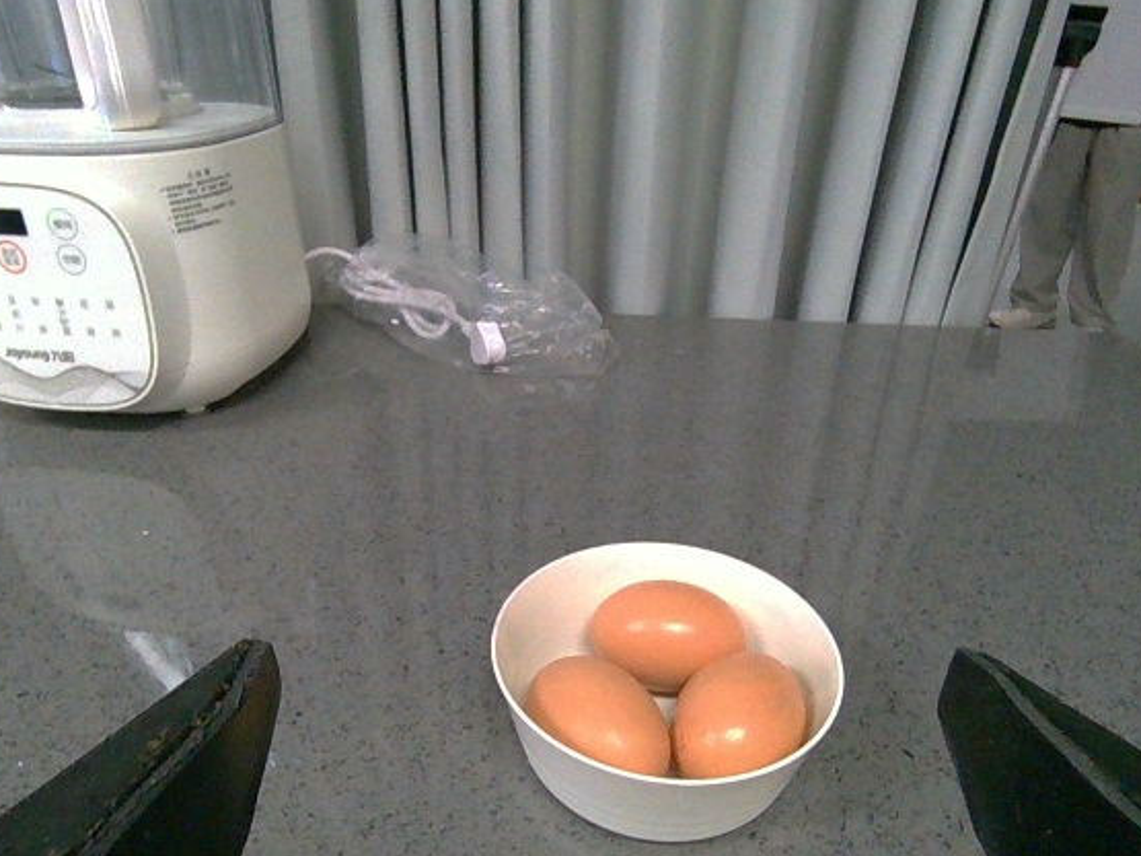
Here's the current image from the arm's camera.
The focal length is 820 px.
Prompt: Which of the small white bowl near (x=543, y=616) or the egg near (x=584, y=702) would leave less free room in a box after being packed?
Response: The small white bowl.

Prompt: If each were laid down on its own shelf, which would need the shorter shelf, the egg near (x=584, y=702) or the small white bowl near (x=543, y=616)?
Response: The egg.

